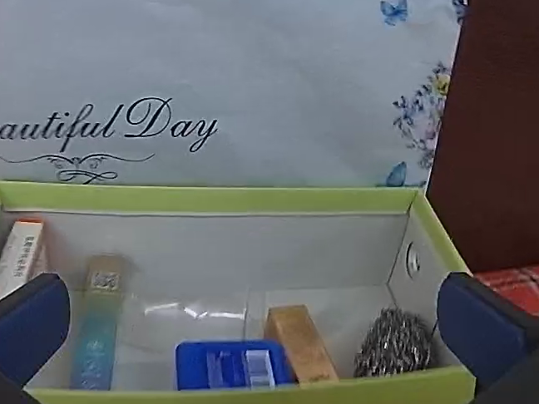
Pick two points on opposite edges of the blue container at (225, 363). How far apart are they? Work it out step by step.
Physical span ≈ 5.7 cm
Edge pixels: (175, 366), (287, 362)
Span in pixels = √((287 - 175)² + (366 - 362)²) = 112 px
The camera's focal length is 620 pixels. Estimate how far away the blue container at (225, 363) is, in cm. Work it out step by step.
Depth = focal length · physical span / span in pixels = 620 · 5.7 / 112 = 31.6 cm
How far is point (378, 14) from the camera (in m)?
0.363
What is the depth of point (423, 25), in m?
0.372
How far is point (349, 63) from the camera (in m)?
0.373
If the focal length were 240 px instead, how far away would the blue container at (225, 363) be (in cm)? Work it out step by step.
Depth = focal length · physical span / span in pixels = 240 · 5.7 / 112 = 12.2 cm
